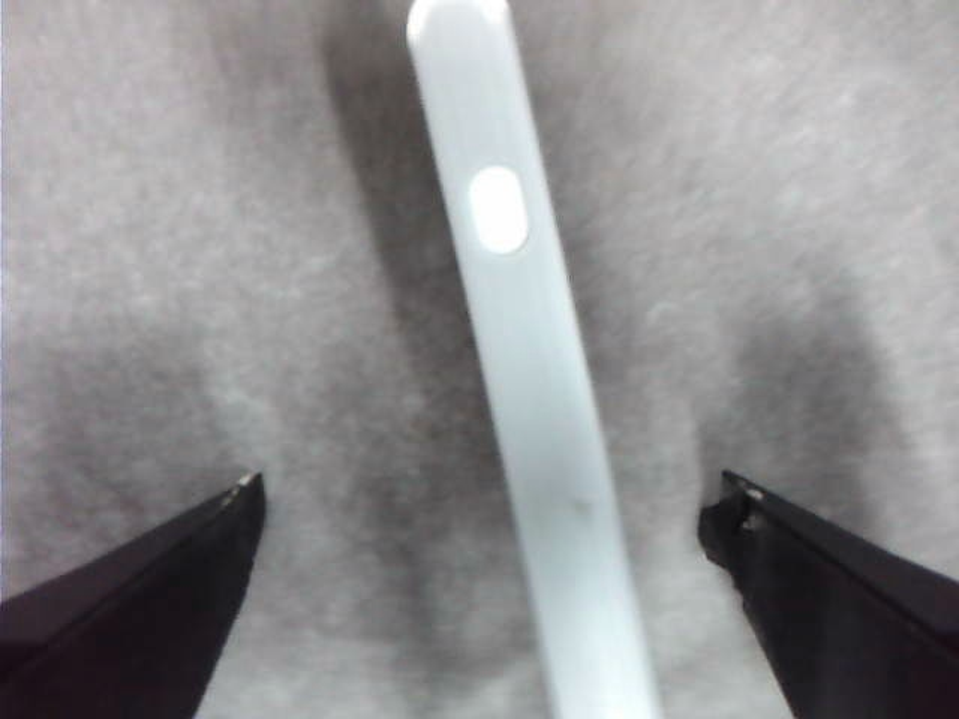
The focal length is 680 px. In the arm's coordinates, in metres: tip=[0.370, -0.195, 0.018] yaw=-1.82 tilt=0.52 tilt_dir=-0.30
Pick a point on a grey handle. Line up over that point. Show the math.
Grey handle: pixel (523, 376)
Spot straight below the gripper: (489, 496)
Error right in the picture: about 0.006 m
Error up in the picture: about 0.022 m
Picture right, in the arm's axes = (cos(yaw), sin(yaw)) = (cos(-1.82), sin(-1.82)) = (-0.247, -0.969)
Picture up, in the arm's axes = (-sin(yaw), cos(yaw)) = (0.969, -0.247)
Move = error right * picture right + error up * picture up = 0.006 * (-0.247, -0.969) + 0.022 * (0.969, -0.247) = (0.020, -0.011) m
Goal = tip + move = (0.370, -0.195) + (0.020, -0.011) = (0.390, -0.206) m
Length of the move = sqrt(0.020^2 + (-0.011)^2) = 0.023 m
Lined up before the move (within 0.02 m)? 0.023 >= 0.02, so no
